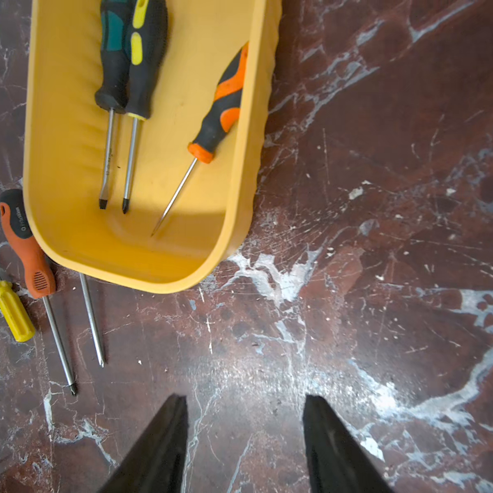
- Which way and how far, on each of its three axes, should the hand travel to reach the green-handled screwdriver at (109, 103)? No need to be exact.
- Left: 11 centimetres / up: 9 centimetres / forward: 18 centimetres.
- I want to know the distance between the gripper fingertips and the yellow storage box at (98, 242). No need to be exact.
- 18 centimetres.
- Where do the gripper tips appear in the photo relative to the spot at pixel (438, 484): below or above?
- Above.
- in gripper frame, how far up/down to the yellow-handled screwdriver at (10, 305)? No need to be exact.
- Down: 9 centimetres.
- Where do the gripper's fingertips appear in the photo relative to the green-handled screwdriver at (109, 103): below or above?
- Below.
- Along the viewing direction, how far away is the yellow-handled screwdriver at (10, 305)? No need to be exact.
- 29 centimetres.
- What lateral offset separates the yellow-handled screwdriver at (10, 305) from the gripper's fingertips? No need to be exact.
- Left: 25 centimetres.
